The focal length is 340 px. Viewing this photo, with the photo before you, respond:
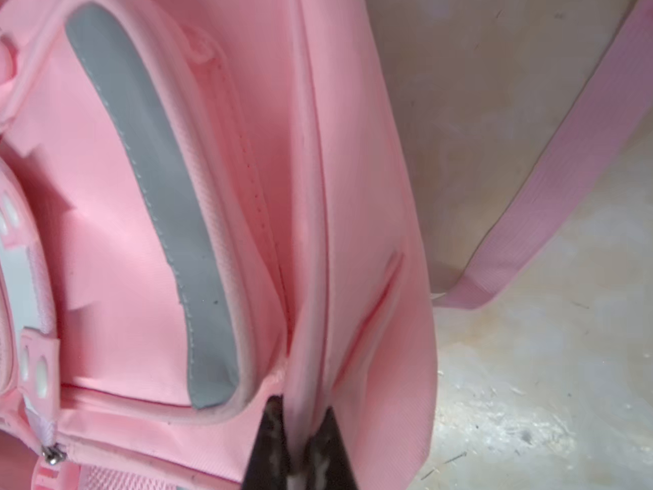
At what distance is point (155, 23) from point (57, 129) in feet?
0.217

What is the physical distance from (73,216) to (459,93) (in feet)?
0.675

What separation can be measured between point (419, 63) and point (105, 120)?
181 mm

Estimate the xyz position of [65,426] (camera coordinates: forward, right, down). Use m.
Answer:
(0.149, -0.120, 0.078)

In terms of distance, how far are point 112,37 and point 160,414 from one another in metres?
0.118

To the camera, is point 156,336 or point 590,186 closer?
point 156,336

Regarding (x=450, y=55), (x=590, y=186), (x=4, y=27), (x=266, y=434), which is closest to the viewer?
(x=266, y=434)

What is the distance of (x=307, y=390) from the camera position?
3.40 inches

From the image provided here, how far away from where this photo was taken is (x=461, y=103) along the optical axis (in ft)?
0.661

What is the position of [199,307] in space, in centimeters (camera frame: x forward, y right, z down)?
(10.7, -4.1, 1.9)

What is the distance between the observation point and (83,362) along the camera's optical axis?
139 millimetres

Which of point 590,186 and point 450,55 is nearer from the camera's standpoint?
point 590,186

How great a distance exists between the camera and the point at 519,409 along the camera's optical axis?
0.203 metres

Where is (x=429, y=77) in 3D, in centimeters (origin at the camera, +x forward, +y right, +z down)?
(20.8, 6.1, -9.6)

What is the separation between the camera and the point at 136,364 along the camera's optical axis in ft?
0.418

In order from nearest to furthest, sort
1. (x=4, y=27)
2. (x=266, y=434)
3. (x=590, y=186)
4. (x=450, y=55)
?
1. (x=266, y=434)
2. (x=4, y=27)
3. (x=590, y=186)
4. (x=450, y=55)

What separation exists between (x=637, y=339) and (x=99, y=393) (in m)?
0.246

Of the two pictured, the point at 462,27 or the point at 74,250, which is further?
the point at 462,27

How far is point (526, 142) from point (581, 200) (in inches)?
1.47

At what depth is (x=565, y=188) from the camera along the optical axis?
184 mm

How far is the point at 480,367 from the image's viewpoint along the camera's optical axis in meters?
0.210

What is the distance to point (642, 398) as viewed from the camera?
0.180 metres

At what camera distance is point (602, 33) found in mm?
173
